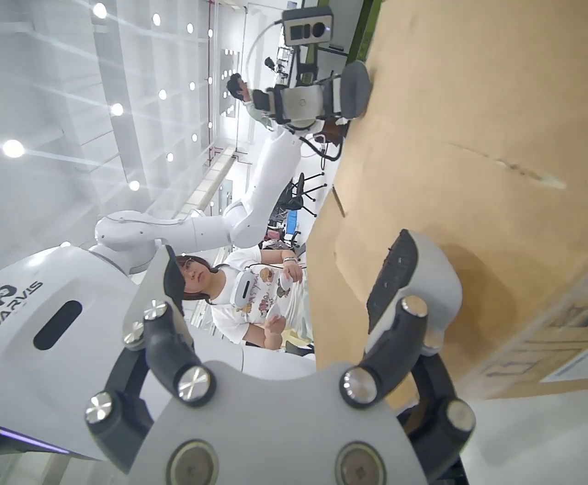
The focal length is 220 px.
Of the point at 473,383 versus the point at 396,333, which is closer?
the point at 396,333

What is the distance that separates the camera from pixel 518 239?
2.87 inches

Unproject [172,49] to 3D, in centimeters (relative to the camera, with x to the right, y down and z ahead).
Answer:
(-254.7, -402.9, 458.0)

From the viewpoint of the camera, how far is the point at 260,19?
5.068 m

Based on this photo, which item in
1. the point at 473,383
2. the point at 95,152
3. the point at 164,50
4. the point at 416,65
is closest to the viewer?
the point at 473,383

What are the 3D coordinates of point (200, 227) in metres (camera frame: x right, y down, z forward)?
(-0.223, -0.013, 0.558)

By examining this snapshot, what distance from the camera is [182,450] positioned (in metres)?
0.046

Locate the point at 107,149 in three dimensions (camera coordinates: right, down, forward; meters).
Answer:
(-3.279, -1.513, 3.835)

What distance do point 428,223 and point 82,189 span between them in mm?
4984

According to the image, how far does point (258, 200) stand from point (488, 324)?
1.637 feet

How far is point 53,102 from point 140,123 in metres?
1.548

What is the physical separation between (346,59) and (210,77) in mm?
6018

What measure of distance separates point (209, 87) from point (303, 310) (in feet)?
23.352

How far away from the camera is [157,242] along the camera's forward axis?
0.497 m

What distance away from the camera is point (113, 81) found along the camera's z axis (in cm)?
361.1

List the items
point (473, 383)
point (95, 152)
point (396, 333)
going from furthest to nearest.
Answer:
point (95, 152) > point (473, 383) > point (396, 333)

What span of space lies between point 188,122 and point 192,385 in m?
6.753

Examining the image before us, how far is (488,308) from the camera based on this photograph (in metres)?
0.079

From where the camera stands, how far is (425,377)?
0.231ft

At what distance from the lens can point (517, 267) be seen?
0.072 m

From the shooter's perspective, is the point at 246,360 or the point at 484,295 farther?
the point at 246,360

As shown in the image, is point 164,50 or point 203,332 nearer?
point 203,332

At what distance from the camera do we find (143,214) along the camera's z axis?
496mm
